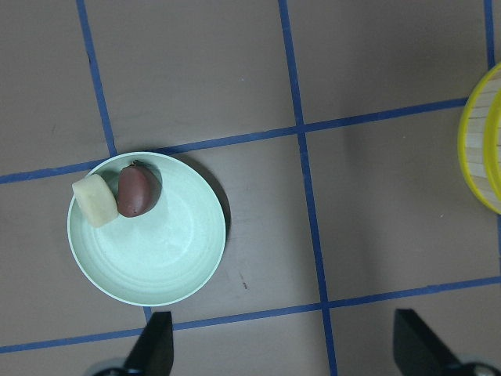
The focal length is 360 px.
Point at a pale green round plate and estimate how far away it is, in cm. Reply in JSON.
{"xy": [152, 258], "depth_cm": 49.0}
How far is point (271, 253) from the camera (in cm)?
48.8
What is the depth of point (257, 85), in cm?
45.6
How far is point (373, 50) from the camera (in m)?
0.45
